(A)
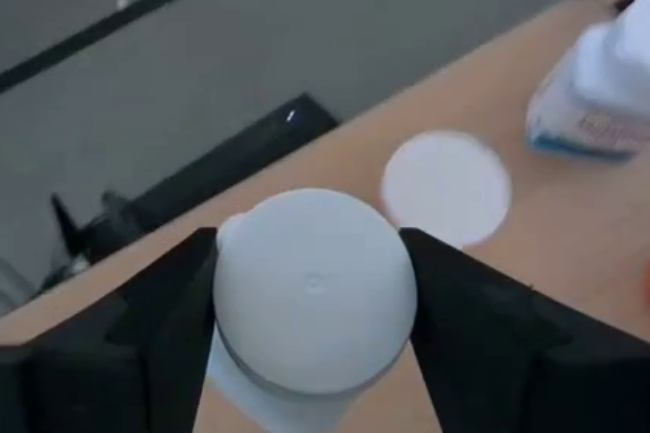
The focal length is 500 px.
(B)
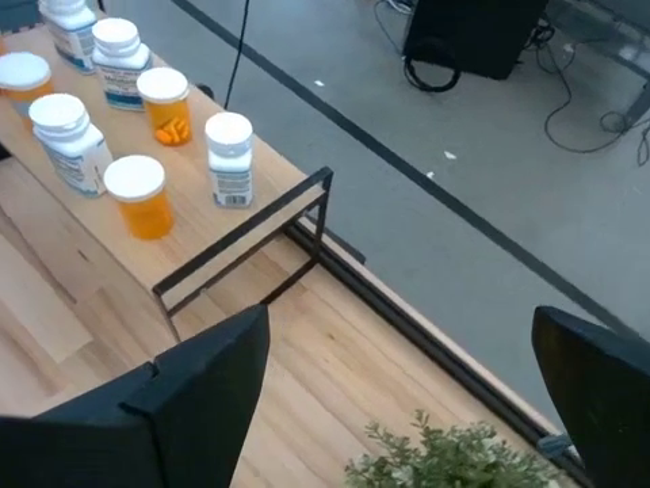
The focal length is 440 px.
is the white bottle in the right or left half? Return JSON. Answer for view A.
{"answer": "right"}
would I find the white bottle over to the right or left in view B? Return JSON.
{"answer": "left"}
